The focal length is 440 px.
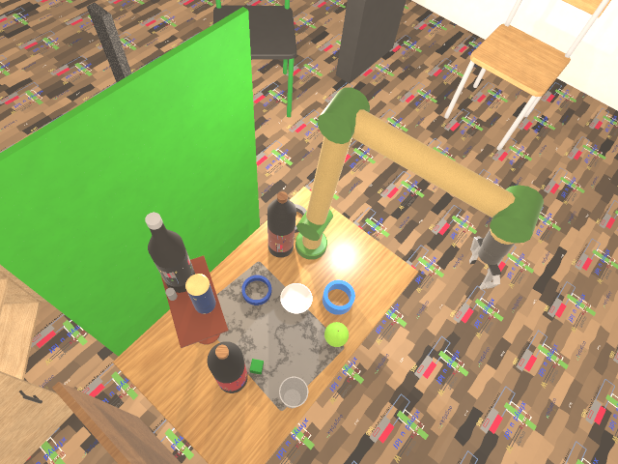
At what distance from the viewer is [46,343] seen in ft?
6.297

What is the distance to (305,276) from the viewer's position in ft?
4.787

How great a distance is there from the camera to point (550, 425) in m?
1.901

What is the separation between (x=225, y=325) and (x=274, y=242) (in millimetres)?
392

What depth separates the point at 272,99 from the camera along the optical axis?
8.998 ft

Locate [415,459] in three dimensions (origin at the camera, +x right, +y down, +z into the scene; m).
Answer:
(0.441, 0.940, 1.798)

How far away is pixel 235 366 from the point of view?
1.059 metres

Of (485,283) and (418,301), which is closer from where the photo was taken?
(485,283)

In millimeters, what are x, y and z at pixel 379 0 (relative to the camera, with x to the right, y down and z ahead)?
(405, -1319, 2483)

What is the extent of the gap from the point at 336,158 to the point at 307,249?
0.502m

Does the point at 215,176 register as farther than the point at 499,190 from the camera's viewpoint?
Yes

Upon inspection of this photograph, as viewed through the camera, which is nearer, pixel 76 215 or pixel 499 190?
pixel 499 190

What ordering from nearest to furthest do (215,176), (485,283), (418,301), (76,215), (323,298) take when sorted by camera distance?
(485,283)
(76,215)
(323,298)
(215,176)
(418,301)

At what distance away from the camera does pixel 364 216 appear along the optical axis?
2364mm

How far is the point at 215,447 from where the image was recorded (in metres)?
1.193

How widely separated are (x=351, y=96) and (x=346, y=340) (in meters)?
0.729

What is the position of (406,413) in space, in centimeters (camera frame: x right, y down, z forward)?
(42.0, 78.4, 188.4)

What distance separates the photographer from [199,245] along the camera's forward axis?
185.2cm

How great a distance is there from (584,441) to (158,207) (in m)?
2.004

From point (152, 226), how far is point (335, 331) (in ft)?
2.188

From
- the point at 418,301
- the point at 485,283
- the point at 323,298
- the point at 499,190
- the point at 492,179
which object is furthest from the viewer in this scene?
the point at 492,179

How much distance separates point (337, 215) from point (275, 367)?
0.584 meters

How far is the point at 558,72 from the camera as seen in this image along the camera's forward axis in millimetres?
2359
